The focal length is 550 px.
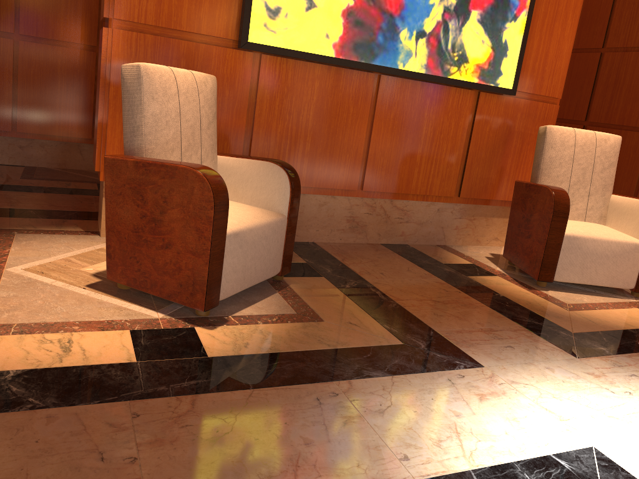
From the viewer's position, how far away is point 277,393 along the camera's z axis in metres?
1.74

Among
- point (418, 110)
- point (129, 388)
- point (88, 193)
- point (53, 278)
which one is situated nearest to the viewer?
point (129, 388)

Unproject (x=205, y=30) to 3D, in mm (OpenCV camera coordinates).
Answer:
(-620, -1019, 3008)

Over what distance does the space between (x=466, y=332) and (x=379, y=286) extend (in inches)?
23.3

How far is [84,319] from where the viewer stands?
6.77 ft

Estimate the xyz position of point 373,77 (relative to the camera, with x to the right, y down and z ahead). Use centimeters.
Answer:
(34, -88, 348)

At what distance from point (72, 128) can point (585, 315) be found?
14.0 ft

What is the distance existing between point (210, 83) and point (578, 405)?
2.08 m

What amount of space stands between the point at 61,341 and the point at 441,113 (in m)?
2.77

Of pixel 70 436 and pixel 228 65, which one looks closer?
pixel 70 436

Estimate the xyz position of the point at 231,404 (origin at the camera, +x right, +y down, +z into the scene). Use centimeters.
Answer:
(-26, 56, 164)

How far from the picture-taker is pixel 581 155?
3.61m

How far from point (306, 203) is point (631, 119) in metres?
4.06

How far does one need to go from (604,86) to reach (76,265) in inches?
224

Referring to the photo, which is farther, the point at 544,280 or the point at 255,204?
the point at 544,280

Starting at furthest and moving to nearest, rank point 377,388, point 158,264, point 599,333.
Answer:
point 599,333 > point 158,264 > point 377,388

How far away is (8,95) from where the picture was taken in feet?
15.1

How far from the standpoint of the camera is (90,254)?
2.78 meters

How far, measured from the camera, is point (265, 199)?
106 inches

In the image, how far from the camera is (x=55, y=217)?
132 inches

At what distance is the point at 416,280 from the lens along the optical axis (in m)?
3.13

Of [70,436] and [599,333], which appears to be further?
[599,333]

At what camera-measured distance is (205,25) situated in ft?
9.84
